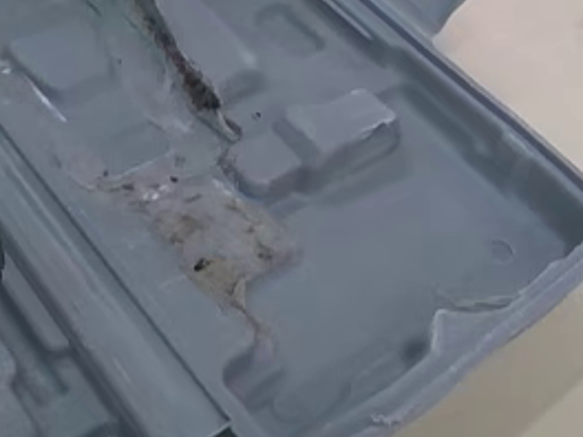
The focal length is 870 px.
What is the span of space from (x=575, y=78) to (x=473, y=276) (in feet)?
0.330

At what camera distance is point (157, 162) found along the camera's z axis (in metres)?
0.239

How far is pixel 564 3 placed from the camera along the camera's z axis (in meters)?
0.318

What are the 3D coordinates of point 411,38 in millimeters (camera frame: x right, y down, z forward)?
(35, -54, 261)

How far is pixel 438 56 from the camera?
25.5 cm

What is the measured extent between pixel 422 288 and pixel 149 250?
0.070m

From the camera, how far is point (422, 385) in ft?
0.648

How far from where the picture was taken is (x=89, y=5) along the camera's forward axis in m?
0.271

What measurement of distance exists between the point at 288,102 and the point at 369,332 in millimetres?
75

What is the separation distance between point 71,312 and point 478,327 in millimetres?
94

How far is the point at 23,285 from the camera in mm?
201

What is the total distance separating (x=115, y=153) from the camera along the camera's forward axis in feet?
0.784

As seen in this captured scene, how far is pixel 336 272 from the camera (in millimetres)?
226

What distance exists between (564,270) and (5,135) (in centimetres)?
14.6

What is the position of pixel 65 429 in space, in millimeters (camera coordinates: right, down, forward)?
(-49, 45, 185)

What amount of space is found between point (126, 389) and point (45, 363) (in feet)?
0.070

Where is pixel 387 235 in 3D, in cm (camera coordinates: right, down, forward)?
(2.5, 0.4, 23.5)

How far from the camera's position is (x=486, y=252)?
0.235m
